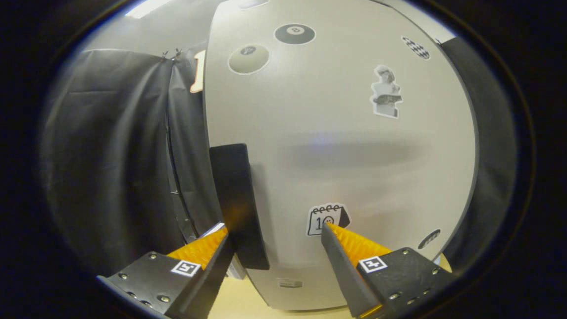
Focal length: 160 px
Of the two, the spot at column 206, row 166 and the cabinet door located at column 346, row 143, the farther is the spot at column 206, row 166.
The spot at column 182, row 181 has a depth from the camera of 80 cm.
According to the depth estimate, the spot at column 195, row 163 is 78 cm from the camera.
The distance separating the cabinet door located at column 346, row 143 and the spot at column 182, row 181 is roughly 93 cm.
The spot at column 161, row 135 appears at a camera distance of 77 cm.
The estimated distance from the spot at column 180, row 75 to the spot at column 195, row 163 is 68 cm.
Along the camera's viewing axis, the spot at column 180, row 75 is 76 cm out.
